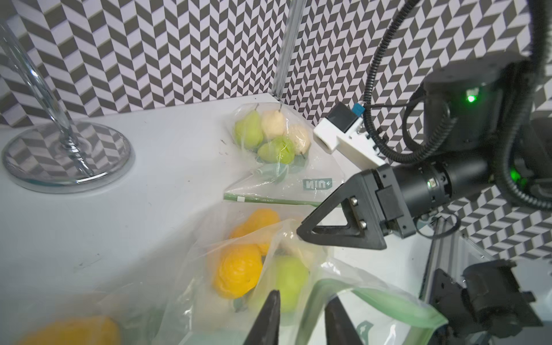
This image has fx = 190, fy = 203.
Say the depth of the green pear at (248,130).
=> Roughly 44.0 centimetres
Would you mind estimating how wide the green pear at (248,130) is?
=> Roughly 6.3 centimetres
